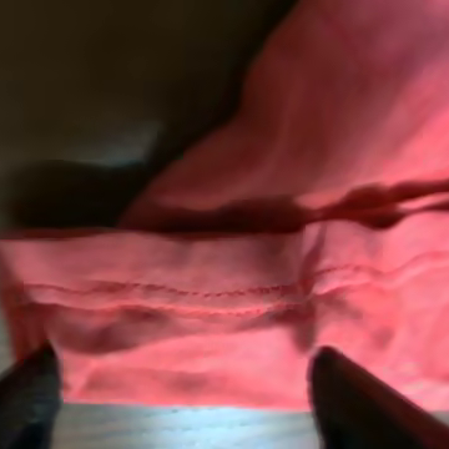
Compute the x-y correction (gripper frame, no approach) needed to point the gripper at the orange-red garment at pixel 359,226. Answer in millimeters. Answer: 42 mm right and 30 mm up
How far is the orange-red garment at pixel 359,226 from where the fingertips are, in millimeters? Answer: 54 mm
